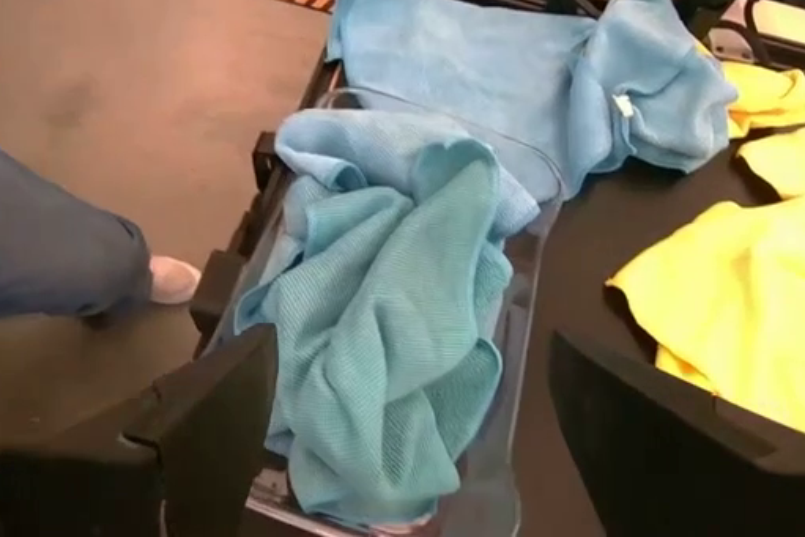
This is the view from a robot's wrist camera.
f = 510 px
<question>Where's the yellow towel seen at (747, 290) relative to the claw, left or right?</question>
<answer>Right, as far as I can tell.</answer>
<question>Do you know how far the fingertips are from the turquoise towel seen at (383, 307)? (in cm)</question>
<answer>Around 15.0 centimetres, I'd say.</answer>
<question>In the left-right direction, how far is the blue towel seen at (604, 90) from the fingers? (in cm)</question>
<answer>Something like 20.3 centimetres to the right.</answer>
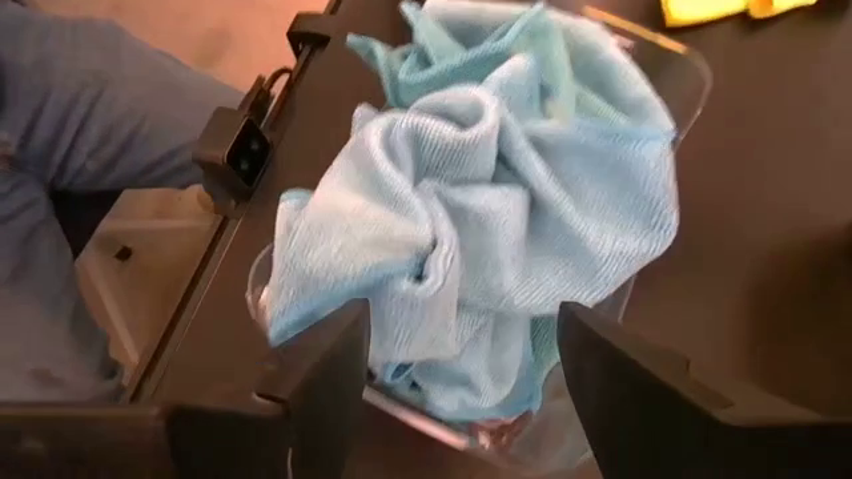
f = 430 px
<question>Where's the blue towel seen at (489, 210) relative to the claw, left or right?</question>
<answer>Right, as far as I can tell.</answer>
